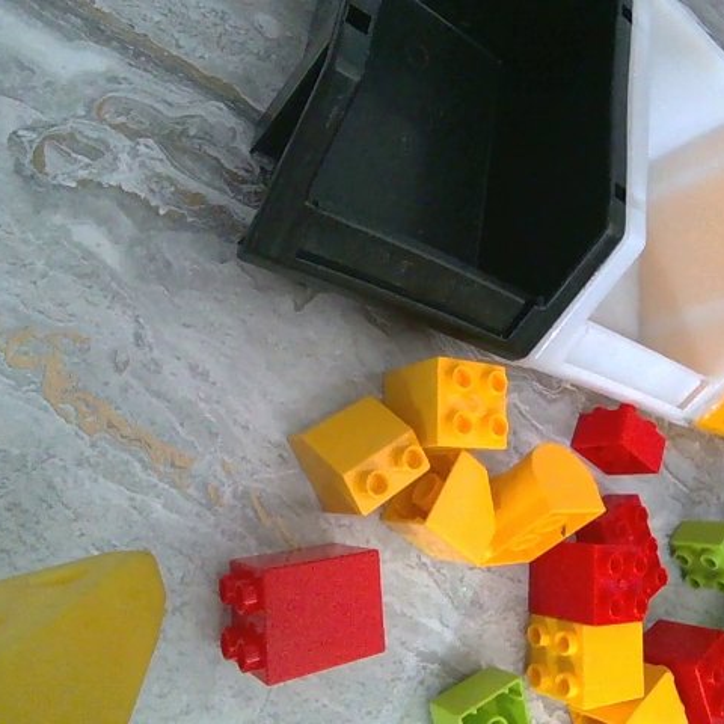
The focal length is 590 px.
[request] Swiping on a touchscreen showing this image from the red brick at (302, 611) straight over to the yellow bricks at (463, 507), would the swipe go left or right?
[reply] right
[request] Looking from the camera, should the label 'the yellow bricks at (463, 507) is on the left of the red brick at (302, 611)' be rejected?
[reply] yes
